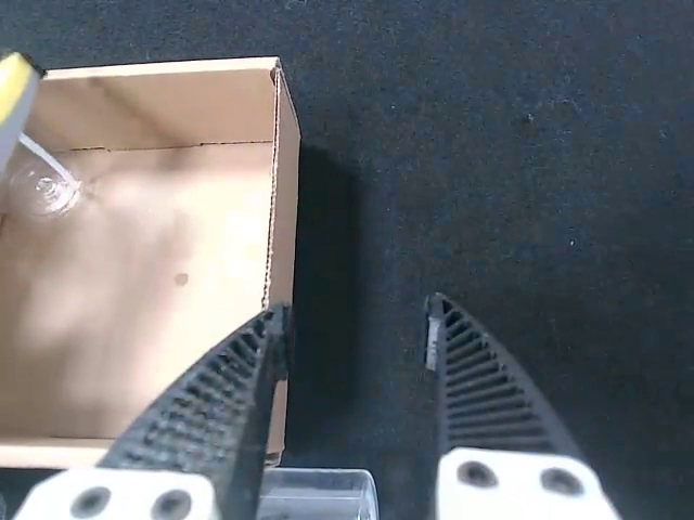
Tell me if the spot at pixel 618,287 is nearer to the camera than 9 cm.
1. No
2. Yes
1
Give me the range from the camera to the spot at pixel 106,428.
1. 37 cm
2. 20 cm
3. 11 cm
2
Estimate the distance from the camera to the spot at pixel 37,471.
1. 40 cm
2. 28 cm
3. 19 cm
4. 57 cm
3
Roughly how far is the spot at pixel 528,398 from the spot at pixel 106,428 in the actual scene?
1. 81 cm
2. 37 cm
3. 17 cm
3
